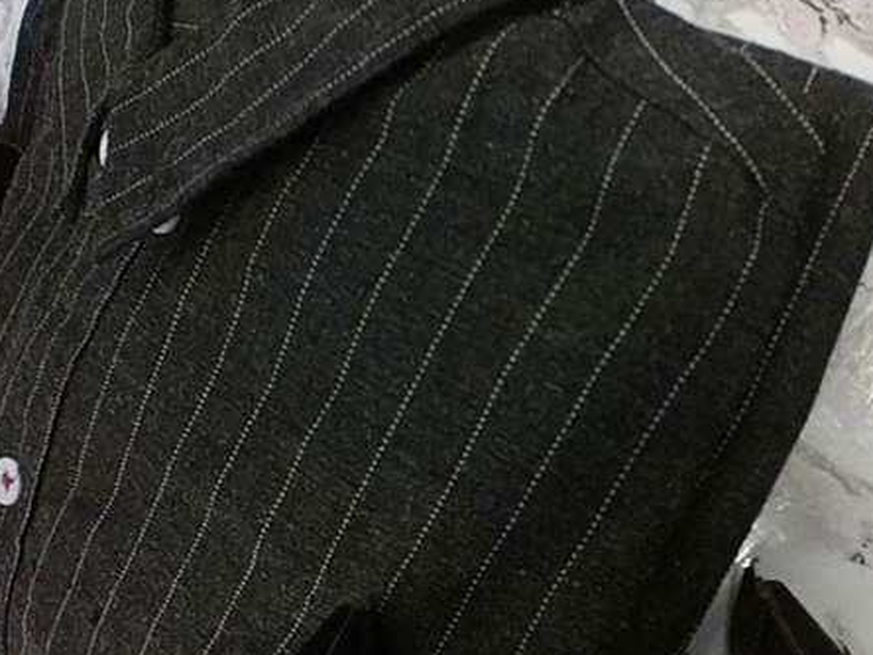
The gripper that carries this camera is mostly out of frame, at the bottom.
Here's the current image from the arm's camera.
What offset, measured in the gripper's frame, separates the fingertips from the black pinstripe shirt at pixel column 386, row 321 in millimetres? Just the number. Use signs: + is left and up and forward. [24, 40, 28]
